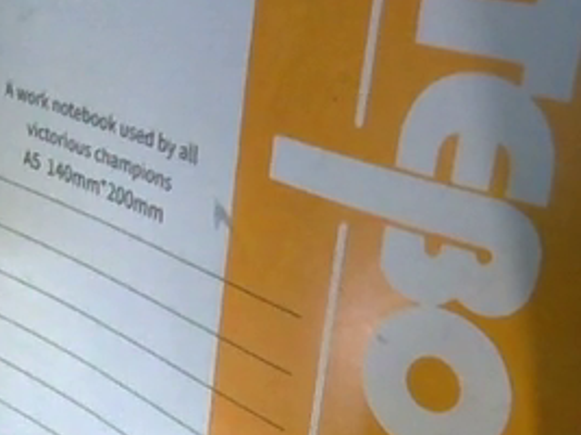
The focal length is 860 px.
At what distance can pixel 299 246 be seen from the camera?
0.107 meters

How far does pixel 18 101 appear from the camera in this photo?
0.137 m

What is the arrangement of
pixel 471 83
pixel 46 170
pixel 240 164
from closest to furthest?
pixel 471 83 < pixel 240 164 < pixel 46 170

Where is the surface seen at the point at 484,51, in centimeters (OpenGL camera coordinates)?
(2.0, 1.7, -8.6)

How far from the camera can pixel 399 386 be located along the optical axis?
0.329ft

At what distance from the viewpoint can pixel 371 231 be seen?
0.099 metres

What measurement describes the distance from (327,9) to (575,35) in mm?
30

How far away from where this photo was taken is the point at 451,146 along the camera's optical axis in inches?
3.57

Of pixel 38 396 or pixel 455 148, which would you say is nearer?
pixel 455 148

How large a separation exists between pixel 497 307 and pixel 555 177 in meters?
0.016

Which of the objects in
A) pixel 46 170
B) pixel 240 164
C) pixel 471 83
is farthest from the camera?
pixel 46 170

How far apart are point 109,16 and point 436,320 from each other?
63 millimetres

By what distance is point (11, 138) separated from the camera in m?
0.140

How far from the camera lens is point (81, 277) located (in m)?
0.135

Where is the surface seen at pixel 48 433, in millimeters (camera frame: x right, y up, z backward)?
(-40, -36, -148)

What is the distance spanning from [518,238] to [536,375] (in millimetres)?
15

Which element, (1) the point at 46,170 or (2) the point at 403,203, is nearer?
(2) the point at 403,203

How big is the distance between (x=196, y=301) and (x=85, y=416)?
0.035 m

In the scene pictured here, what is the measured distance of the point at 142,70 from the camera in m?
0.119

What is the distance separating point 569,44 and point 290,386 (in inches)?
2.23

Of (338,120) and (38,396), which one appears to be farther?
(38,396)

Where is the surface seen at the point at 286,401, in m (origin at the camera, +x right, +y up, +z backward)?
(0.000, -0.024, -0.113)

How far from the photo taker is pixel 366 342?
4.02 inches
